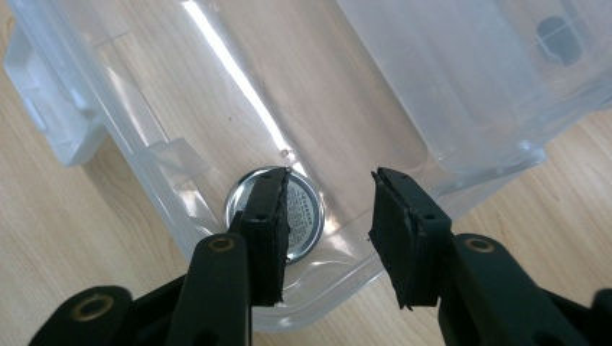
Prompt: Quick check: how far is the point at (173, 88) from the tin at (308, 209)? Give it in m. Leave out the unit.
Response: 0.136

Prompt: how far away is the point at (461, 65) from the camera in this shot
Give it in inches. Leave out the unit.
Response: 10.8

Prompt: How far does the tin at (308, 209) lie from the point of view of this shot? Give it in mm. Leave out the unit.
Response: 218

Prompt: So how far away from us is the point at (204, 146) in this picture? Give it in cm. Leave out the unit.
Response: 23.3

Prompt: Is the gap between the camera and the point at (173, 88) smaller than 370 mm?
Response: yes

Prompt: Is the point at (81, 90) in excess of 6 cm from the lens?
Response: yes

